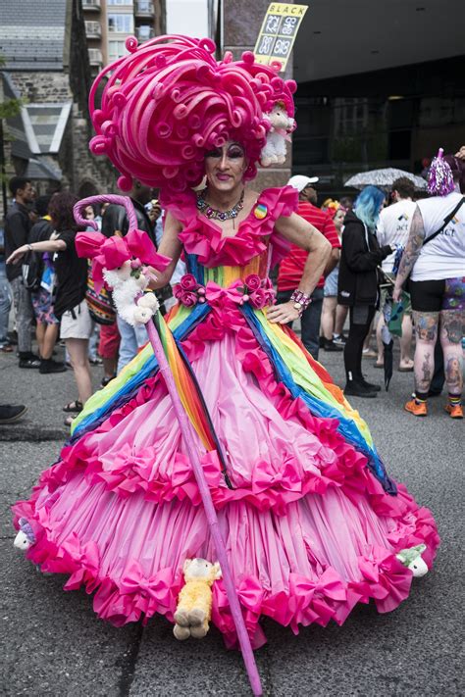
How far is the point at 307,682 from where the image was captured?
235 centimetres

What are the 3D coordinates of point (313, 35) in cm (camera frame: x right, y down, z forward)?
(167, -646, 1456)

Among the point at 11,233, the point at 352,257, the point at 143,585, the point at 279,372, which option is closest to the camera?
the point at 143,585

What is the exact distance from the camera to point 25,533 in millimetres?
2902

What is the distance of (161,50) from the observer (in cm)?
280

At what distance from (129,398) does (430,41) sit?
15.2 meters

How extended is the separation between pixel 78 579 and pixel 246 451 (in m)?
0.77

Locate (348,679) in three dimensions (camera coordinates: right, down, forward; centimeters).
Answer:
(39, 112, 237)

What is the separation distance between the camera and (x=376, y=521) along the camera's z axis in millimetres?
2805

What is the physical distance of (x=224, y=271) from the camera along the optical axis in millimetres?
3053

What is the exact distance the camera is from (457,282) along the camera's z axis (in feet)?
18.6

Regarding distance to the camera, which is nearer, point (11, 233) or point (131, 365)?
point (131, 365)

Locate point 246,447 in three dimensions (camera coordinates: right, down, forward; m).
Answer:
(0.05, 0.37, 2.63)

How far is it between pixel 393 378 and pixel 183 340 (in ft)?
16.1

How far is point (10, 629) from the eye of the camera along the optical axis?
268cm

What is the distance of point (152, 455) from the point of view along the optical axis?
262 centimetres

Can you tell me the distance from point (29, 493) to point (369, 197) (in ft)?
13.9

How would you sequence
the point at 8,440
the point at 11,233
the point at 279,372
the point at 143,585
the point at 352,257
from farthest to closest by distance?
1. the point at 11,233
2. the point at 352,257
3. the point at 8,440
4. the point at 279,372
5. the point at 143,585

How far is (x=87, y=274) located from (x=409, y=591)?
403 cm

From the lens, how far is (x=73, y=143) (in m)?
29.8

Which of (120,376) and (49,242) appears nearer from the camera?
(120,376)

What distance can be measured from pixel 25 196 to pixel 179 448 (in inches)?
263
